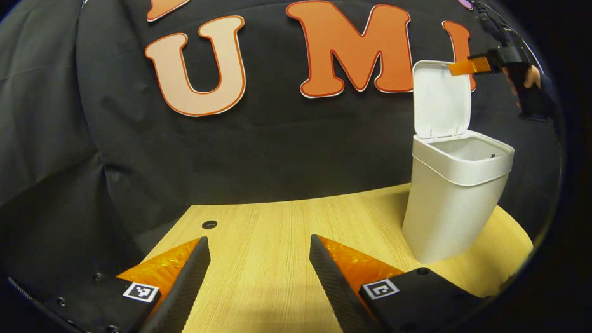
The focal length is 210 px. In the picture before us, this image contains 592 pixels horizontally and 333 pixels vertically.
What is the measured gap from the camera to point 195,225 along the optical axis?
0.599 meters

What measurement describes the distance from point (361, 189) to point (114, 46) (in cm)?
98.0

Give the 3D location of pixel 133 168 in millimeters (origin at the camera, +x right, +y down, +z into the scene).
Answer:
(-518, 19, 505)

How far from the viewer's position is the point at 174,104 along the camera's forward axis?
473 mm

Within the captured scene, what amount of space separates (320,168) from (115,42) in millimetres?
808

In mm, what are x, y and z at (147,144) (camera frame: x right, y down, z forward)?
(-468, -73, 519)

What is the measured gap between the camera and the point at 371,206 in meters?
0.635

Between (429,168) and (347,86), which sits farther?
(347,86)

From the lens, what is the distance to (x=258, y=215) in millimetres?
645

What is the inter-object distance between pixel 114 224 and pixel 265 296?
0.540 meters

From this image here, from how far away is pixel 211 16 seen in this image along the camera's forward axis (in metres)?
0.361

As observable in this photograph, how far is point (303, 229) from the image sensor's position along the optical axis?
57.2 centimetres

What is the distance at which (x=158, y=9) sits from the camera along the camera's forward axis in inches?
12.29

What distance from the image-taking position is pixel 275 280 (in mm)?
398

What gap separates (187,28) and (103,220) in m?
0.705

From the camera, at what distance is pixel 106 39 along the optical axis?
0.285 m

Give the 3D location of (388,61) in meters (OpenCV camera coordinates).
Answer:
(0.269, -0.310, 0.446)

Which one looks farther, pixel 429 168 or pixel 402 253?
pixel 402 253

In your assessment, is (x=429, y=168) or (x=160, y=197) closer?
(x=429, y=168)

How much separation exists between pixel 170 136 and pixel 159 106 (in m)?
0.115

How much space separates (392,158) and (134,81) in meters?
0.863
